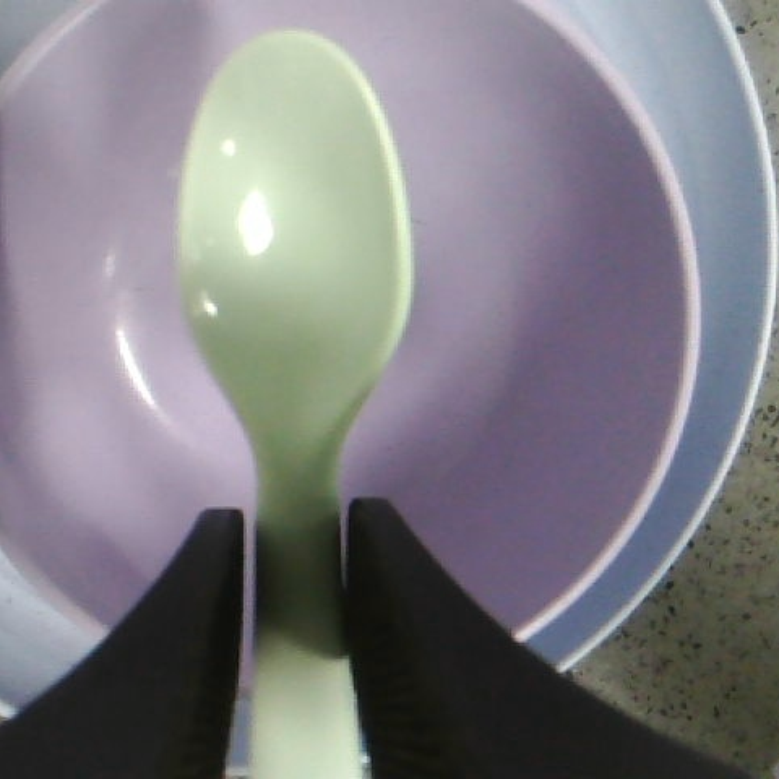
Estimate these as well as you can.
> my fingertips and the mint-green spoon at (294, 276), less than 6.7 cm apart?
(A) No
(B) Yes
B
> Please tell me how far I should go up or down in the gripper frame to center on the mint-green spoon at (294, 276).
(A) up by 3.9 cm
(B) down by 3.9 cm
A
